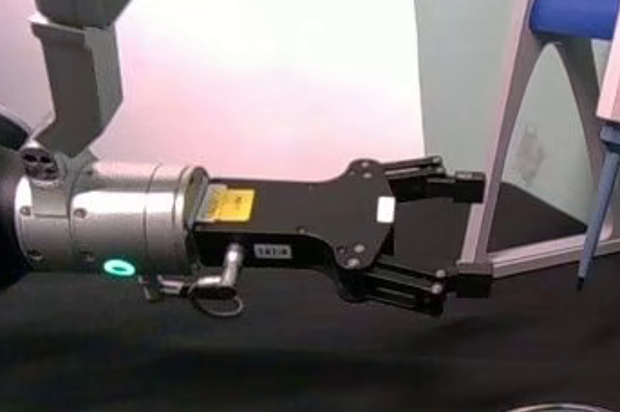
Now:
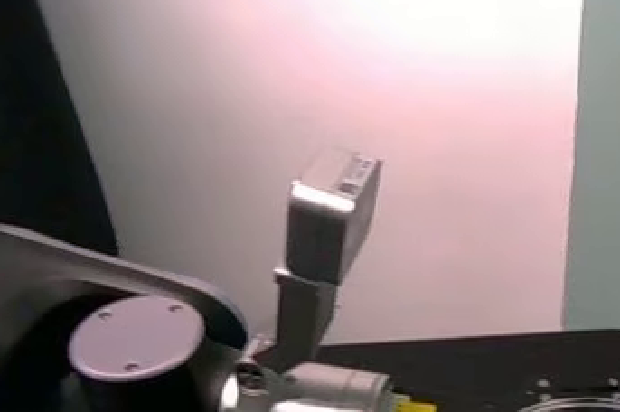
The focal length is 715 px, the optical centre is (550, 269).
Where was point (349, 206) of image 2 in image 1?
out of view
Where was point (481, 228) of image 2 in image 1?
[328, 103]
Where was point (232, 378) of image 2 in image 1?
[23, 177]
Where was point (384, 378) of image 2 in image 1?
[193, 166]
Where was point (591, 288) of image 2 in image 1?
[449, 150]
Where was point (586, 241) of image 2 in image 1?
[437, 104]
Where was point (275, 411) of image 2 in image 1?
[77, 202]
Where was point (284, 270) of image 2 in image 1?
[39, 17]
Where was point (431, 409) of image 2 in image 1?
[249, 193]
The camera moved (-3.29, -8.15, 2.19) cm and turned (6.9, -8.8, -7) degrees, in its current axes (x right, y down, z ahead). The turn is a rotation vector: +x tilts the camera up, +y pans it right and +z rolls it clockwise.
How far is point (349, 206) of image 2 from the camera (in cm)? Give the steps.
Same point in image 1: out of view, so can't triangulate
Depth by eye ≈ 26.1 cm
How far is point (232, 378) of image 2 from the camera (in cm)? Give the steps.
Same point in image 1: (23, 177)
Lens distortion: too large to triangulate
Depth by eye ≈ 34.8 cm
